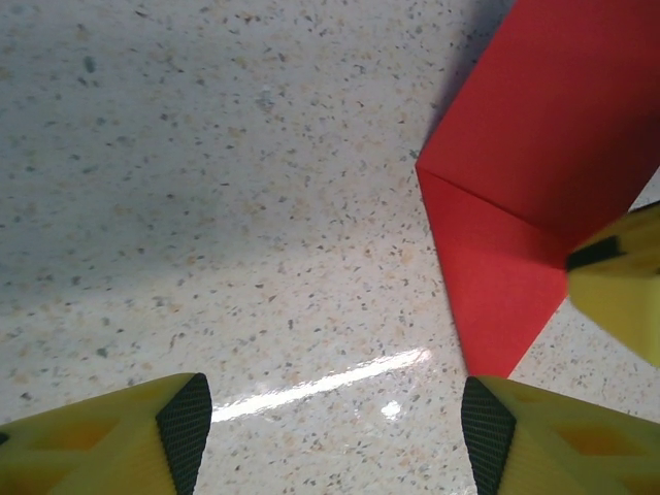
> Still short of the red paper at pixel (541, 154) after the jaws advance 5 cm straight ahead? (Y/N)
Y
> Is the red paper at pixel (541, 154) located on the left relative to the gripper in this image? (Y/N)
N
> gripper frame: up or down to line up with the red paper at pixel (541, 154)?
up
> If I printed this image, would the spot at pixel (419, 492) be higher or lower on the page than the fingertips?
lower
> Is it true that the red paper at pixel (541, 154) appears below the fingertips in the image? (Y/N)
N
